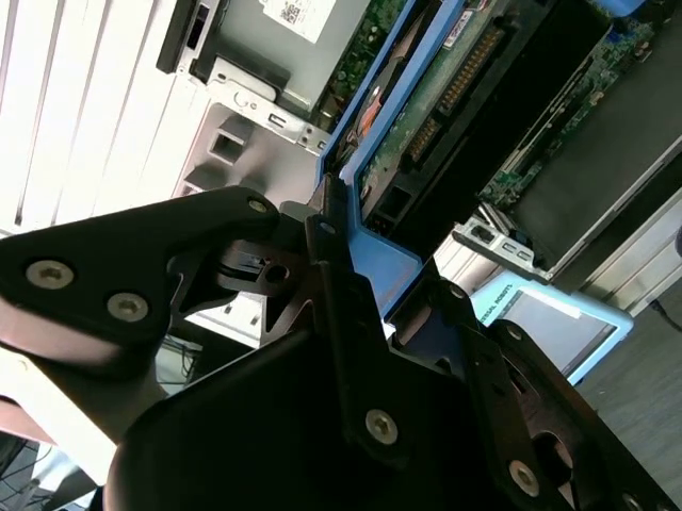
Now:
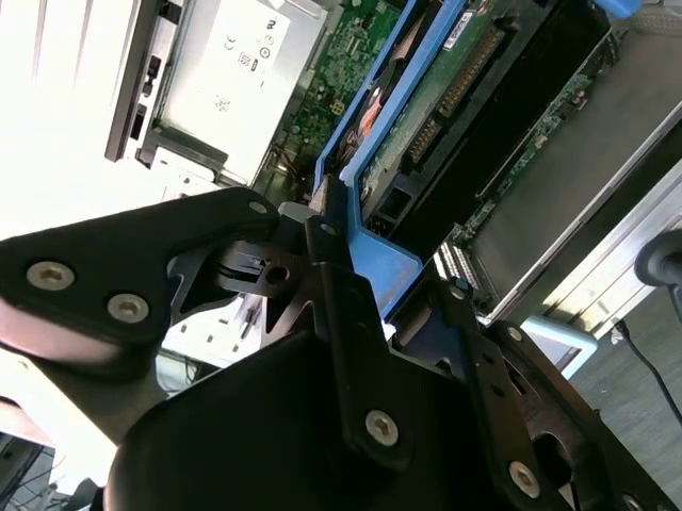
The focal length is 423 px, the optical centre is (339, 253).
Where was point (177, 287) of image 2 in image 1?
on the gripper
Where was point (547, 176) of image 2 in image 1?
[607, 130]
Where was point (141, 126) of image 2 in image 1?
[199, 33]
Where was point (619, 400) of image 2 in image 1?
[617, 402]
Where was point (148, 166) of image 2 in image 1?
[204, 81]
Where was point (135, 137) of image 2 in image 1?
[192, 46]
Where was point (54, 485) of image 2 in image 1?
[37, 481]
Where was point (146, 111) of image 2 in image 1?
[207, 14]
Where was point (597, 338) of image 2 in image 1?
[632, 315]
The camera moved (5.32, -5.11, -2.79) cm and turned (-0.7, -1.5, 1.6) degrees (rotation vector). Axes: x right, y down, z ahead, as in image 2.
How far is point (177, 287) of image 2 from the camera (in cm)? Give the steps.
In image 1: it moves with the camera, so can't triangulate
Estimated depth: about 9.2 cm
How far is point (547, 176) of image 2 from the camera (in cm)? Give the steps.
In image 1: (607, 130)
Lens distortion: small
Corrected for the turn = (607, 130) rotated by (0.7, 1.5, -1.6) degrees = (620, 114)
Shift in x = 620 - 547 = 73 px
Pixels from centre = 620 - 339 = 281 px
Depth = (focal length * move right - pixels from centre * move ahead) / shift = (423 * 5.32 - 281 * (-2.79)) / 73 = (2250.36 - (-783.99)) / 73 = 3034.35 / 73 = 41.6 cm
